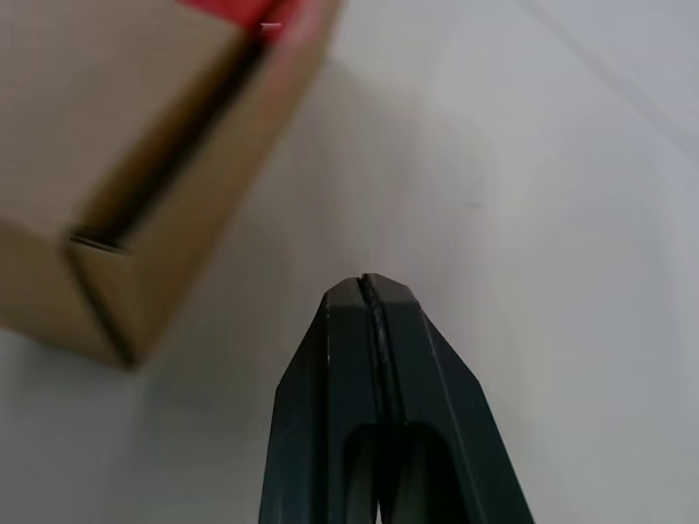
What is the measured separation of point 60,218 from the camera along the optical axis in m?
0.062

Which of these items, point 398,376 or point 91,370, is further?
point 91,370

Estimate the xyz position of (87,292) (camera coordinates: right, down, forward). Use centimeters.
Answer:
(-4.3, 0.5, 7.3)

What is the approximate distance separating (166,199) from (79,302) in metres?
0.026

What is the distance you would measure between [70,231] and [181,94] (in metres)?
0.032

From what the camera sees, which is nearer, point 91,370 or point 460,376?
point 460,376

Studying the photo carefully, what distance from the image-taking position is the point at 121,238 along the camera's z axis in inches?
2.53

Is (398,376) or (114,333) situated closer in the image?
(398,376)

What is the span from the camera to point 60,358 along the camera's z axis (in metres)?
0.099

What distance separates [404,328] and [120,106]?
6.0 centimetres

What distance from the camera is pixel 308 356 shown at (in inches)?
2.60

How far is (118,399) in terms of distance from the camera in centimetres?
9.7

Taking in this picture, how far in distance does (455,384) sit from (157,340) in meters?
0.072

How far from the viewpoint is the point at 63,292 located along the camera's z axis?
0.244 feet

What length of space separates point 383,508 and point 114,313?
0.187ft

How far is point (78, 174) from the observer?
0.065m

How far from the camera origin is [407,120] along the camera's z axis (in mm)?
172

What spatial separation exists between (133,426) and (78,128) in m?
0.064

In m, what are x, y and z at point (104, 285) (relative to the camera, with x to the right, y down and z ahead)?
(-0.039, 0.004, 0.070)

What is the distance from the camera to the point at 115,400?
97 millimetres

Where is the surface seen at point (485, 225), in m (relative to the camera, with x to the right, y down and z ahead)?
(0.051, -0.012, 0.154)
